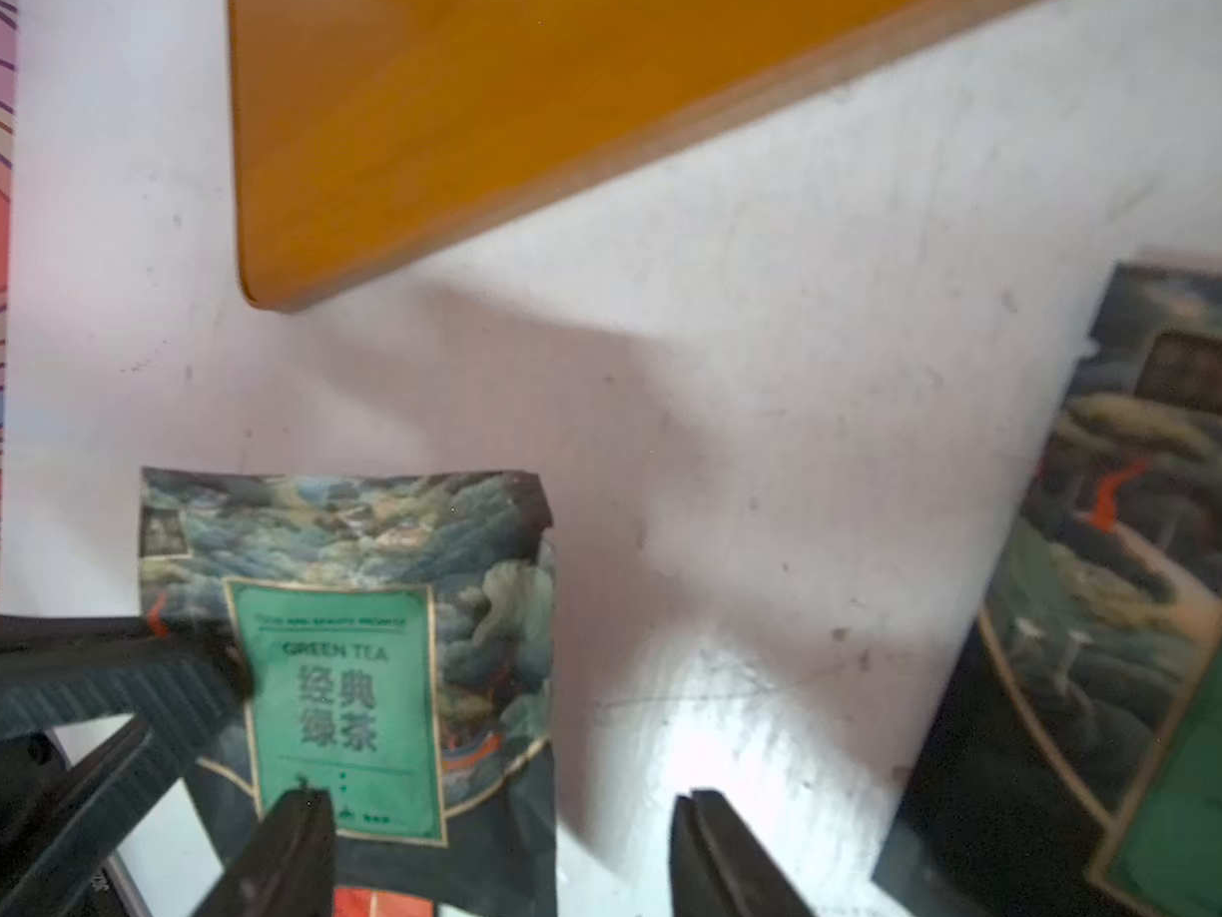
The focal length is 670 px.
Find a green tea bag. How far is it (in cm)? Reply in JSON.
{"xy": [377, 681], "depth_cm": 12.1}
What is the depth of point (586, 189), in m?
0.143
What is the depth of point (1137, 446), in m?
0.085
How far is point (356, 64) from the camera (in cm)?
18.2
